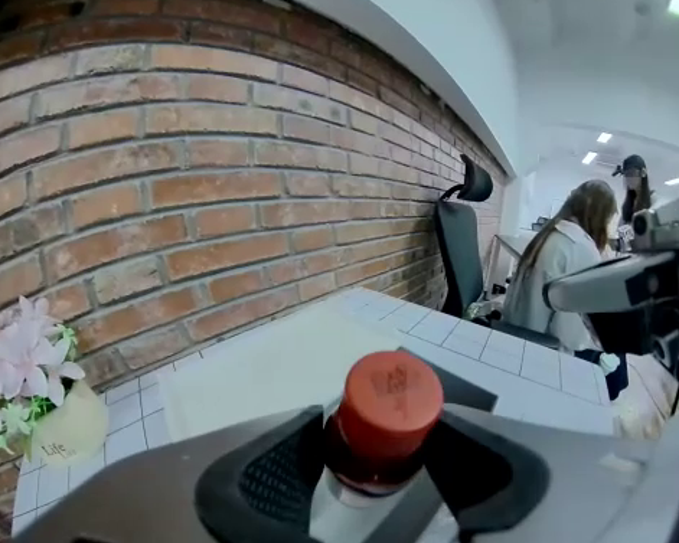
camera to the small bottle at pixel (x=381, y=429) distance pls 49 mm
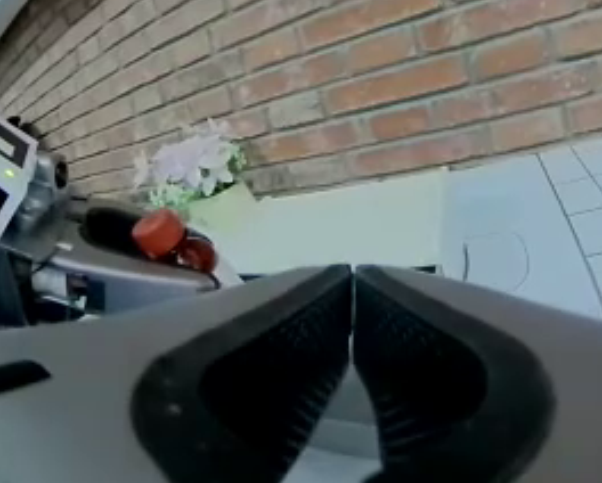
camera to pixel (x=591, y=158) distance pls 359 mm
